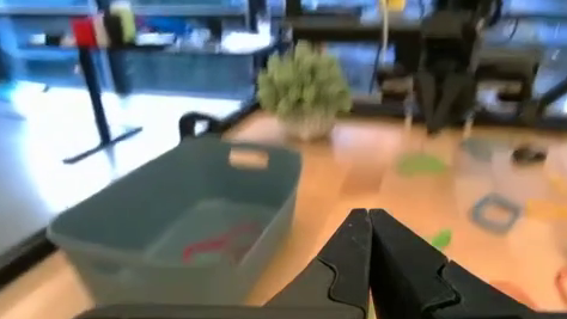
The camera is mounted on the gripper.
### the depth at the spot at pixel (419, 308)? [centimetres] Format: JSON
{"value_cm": 5.9}

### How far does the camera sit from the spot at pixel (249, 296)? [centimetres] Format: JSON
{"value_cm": 32.8}

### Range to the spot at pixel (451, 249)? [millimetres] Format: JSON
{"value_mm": 372}

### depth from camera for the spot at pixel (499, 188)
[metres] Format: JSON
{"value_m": 0.481}

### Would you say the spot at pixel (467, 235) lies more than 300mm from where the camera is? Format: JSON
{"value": true}

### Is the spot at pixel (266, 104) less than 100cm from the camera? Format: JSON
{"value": true}

